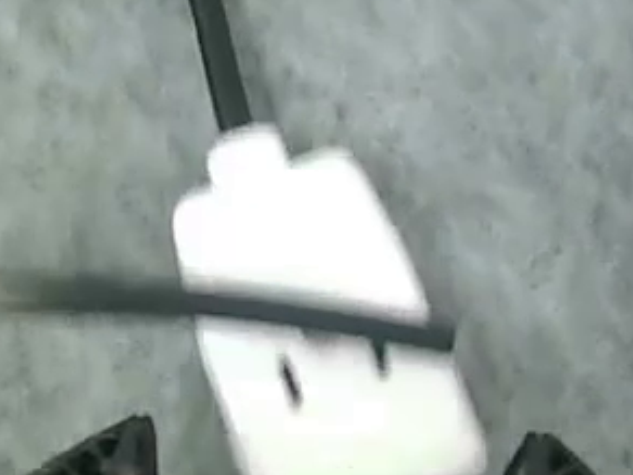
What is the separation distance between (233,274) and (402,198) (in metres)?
0.038

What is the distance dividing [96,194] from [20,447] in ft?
0.133

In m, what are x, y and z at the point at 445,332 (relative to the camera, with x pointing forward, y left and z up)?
(0.133, -0.017, -0.013)

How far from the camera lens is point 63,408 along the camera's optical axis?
143mm

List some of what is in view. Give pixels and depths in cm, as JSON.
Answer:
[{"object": "outlet socket", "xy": [334, 350], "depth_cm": 12.8}]

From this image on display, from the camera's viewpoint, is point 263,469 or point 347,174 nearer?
point 263,469

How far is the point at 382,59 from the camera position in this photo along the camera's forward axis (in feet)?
0.533

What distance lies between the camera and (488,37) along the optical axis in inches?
6.55

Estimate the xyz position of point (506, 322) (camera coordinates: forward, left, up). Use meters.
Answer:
(0.157, -0.030, -0.013)

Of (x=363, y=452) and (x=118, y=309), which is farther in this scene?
(x=118, y=309)

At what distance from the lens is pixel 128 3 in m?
0.157

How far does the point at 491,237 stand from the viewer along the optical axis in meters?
0.160

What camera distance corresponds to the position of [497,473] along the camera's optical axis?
0.152 metres

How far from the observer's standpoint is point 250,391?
0.125 meters

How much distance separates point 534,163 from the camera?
16.3 centimetres
